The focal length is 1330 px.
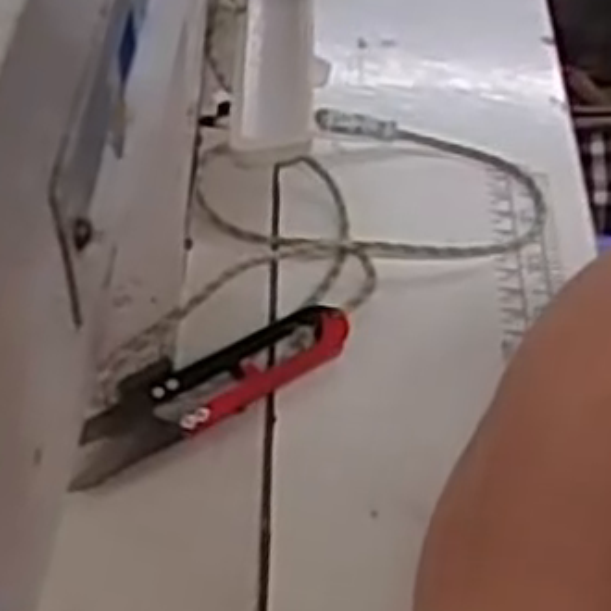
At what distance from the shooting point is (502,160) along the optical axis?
1.631 feet

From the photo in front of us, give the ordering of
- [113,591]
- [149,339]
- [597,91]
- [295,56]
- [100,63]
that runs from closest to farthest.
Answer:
[100,63]
[113,591]
[149,339]
[295,56]
[597,91]

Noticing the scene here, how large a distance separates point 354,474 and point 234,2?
152 millimetres

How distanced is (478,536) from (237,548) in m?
0.077

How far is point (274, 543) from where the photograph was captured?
1.213ft

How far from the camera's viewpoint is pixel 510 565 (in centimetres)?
30.3

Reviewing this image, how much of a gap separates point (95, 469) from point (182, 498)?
1.02 inches

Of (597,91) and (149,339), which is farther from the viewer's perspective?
(597,91)

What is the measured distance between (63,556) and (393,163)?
8.12 inches

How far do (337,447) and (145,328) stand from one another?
68 millimetres

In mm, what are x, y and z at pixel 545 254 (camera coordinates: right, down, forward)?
(81, -17, 468)

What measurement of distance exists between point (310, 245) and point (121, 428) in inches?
3.96

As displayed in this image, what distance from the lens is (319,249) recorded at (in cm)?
44.5

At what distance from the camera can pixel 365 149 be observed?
49.2 centimetres

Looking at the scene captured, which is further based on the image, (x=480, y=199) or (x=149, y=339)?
(x=480, y=199)

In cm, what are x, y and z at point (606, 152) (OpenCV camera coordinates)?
(13.0, -6.6, 60.3)

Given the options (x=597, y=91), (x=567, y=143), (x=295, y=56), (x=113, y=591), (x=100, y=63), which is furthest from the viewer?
(x=597, y=91)

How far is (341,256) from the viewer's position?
0.446 meters

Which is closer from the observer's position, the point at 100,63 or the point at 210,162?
the point at 100,63

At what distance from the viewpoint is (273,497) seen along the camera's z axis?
1.242 feet

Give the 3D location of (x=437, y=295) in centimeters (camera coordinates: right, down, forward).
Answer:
(4.4, -0.3, 45.0)

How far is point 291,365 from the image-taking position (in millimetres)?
411

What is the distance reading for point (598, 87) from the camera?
2.245 feet
